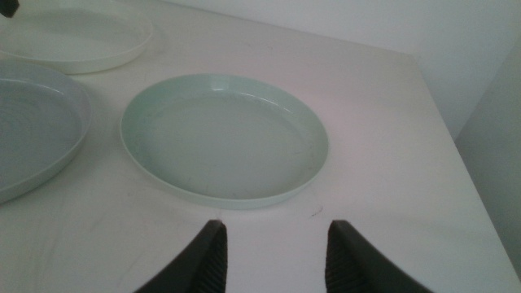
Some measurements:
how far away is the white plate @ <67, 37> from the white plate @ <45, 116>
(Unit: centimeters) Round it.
About 16 cm apart.

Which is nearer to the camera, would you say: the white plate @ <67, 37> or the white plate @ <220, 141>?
Pretty sure it's the white plate @ <220, 141>.

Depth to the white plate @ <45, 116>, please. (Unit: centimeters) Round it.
33 cm.

